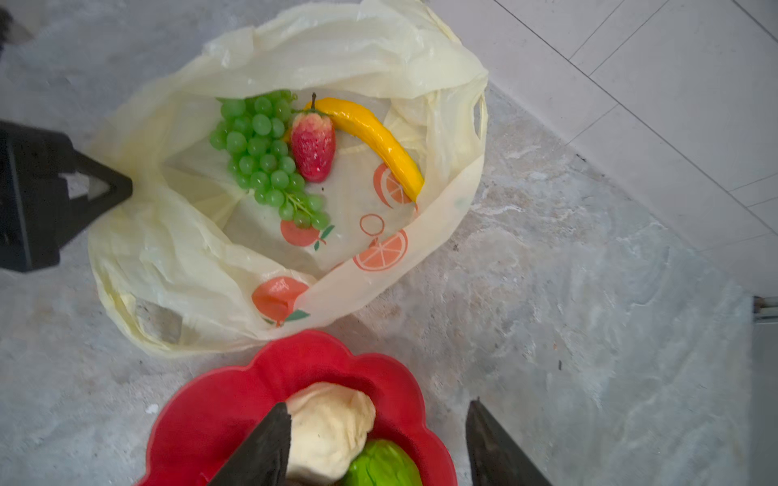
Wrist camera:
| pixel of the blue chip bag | can't see any blue chip bag |
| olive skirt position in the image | not in the image |
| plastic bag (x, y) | (189,260) |
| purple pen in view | 0 |
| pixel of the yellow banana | (378,134) |
